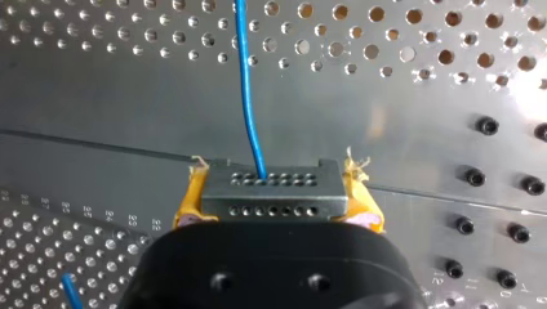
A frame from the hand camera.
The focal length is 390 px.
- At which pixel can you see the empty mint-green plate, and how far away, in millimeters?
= Not found
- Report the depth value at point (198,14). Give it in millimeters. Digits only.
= 244
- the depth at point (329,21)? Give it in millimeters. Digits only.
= 224
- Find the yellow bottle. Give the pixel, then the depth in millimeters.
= Not found
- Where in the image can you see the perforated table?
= (78,39)
